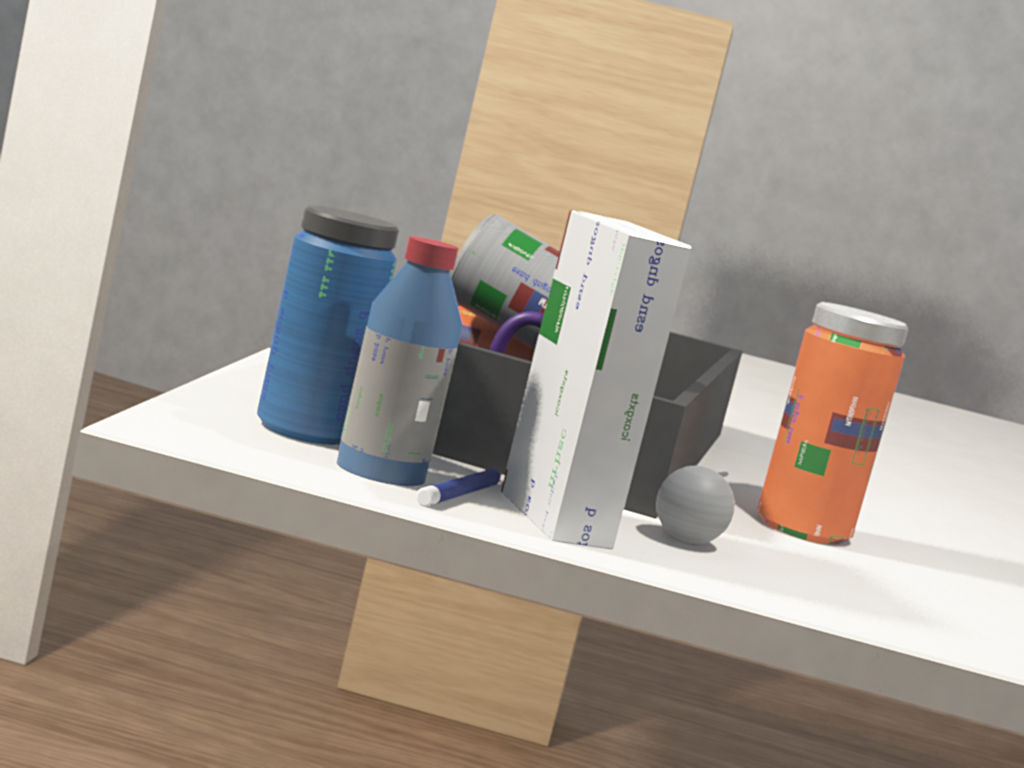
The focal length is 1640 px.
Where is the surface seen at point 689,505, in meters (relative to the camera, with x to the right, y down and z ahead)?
(0.106, 0.072, 0.974)

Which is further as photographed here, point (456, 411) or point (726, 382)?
point (726, 382)

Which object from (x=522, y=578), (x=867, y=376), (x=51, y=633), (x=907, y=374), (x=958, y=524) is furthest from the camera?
(x=907, y=374)

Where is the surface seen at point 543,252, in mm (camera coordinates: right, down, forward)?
(23, -98, 1217)

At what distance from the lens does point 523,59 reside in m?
2.386

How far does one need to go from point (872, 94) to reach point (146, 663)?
214.0 centimetres

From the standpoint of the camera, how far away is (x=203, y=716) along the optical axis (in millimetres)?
2340

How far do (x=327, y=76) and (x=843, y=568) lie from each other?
127.42 inches

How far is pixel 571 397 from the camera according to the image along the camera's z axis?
3.065 feet

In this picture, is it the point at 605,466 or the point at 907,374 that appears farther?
the point at 907,374

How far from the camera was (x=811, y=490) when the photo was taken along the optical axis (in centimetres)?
107.5

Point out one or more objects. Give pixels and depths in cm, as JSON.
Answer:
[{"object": "pen", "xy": [458, 487], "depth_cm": 96.4}, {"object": "jar", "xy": [832, 424], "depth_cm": 106.7}]

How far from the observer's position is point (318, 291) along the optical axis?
3.277ft

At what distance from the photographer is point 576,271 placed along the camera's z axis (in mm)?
958

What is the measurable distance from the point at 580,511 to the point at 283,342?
0.222m

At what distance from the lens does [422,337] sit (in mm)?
951

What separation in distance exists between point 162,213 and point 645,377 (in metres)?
3.484

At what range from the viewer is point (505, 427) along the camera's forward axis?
3.468 feet
